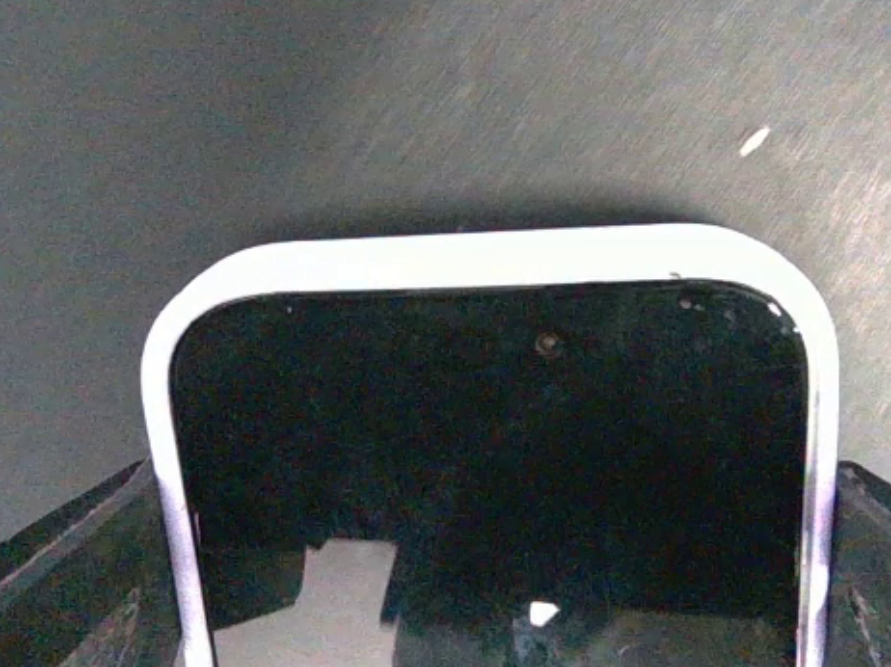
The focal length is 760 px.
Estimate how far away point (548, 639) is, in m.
0.085
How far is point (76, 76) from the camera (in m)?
0.089
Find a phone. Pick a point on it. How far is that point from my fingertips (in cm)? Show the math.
Where the fingertips would meet: at (498, 500), depth: about 9.6 cm
Phone: at (523, 463), depth: about 8.2 cm
Forward = object depth - fingertip depth = 8.2 - 9.6 = -1.4 cm
Right of the fingertips: about 0.3 cm
Down from the fingertips: about -0.9 cm
Total distance = sqrt(forward^2 + right^2 + down^2) = sqrt((-1.4)^2 + 0.3^2 + (-0.9)^2) = 1.7 cm
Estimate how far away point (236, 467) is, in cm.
8.4
